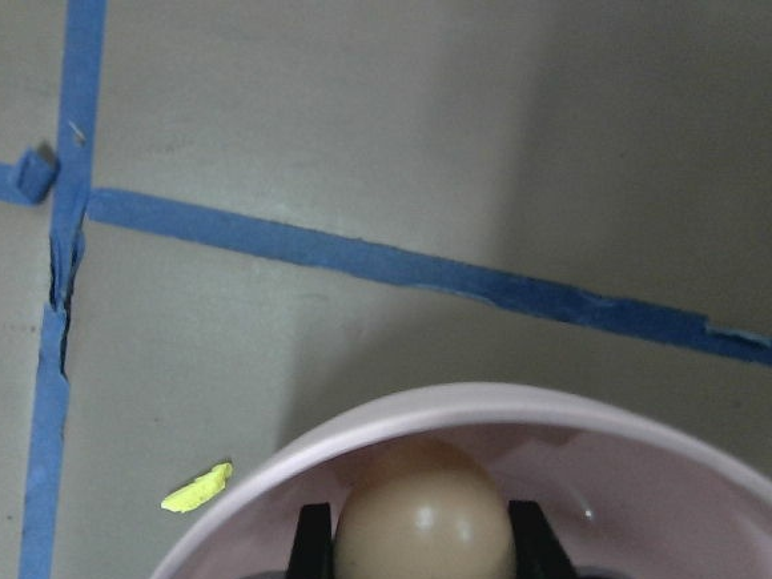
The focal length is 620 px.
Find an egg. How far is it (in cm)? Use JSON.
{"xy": [425, 549], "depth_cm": 12.9}
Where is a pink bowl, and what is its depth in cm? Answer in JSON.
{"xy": [643, 502], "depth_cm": 16.7}
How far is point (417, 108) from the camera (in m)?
0.157
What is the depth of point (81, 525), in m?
0.186
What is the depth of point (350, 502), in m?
0.142
